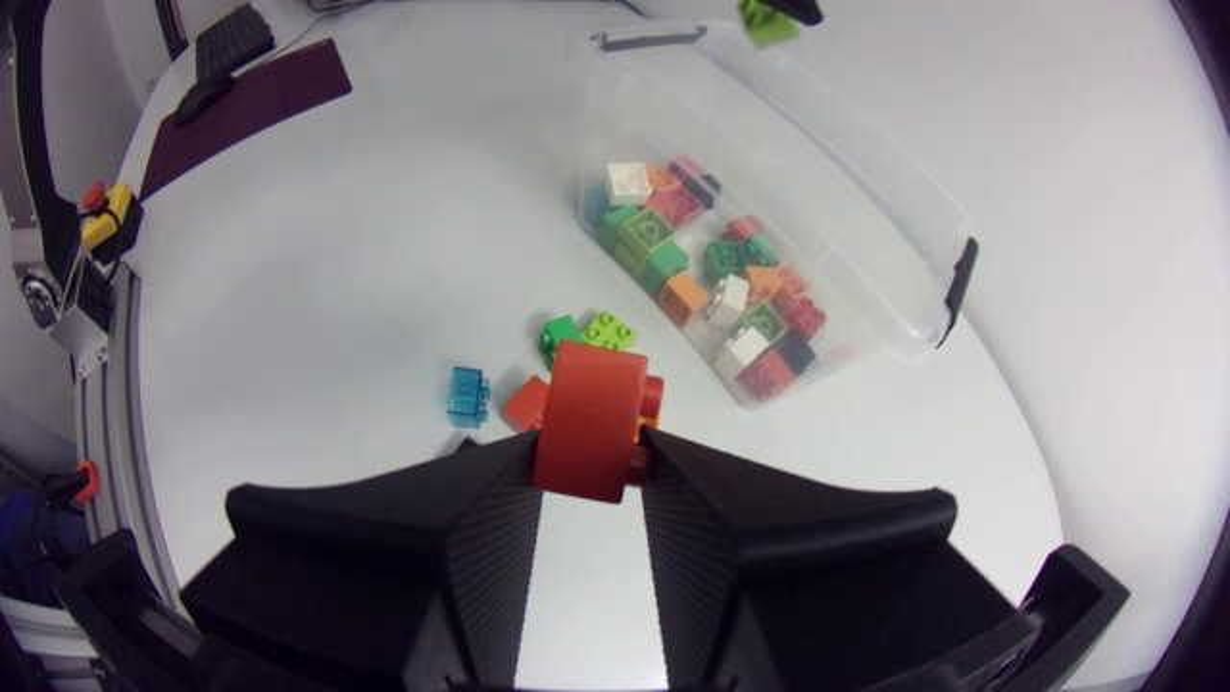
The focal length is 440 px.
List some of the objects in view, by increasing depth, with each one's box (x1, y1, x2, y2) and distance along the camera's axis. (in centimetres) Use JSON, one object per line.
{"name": "orange toy brick", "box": [532, 342, 648, 504], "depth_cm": 8.6}
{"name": "clear plastic bin", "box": [578, 21, 976, 404], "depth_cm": 18.9}
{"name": "green toy brick", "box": [742, 233, 780, 267], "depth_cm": 22.9}
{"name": "orange toy brick", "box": [744, 265, 782, 304], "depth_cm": 23.7}
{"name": "lime green toy brick", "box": [736, 302, 786, 342], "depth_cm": 25.6}
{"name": "green toy brick", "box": [703, 240, 744, 283], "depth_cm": 25.9}
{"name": "orange toy brick", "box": [502, 375, 548, 432], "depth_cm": 26.4}
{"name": "blue toy brick", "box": [448, 367, 490, 429], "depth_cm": 26.5}
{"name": "white toy brick", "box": [705, 275, 750, 329], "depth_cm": 27.4}
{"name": "white toy brick", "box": [713, 329, 771, 381], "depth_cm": 28.5}
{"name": "lime green toy brick", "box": [538, 315, 582, 369], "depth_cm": 29.6}
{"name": "white toy brick", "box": [605, 163, 652, 206], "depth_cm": 30.1}
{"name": "green toy brick", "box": [638, 240, 688, 298], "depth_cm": 31.0}
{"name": "lime green toy brick", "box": [582, 311, 636, 350], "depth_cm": 31.4}
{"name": "orange toy brick", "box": [657, 271, 709, 327], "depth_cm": 31.9}
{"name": "lime green toy brick", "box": [598, 206, 640, 252], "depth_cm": 34.4}

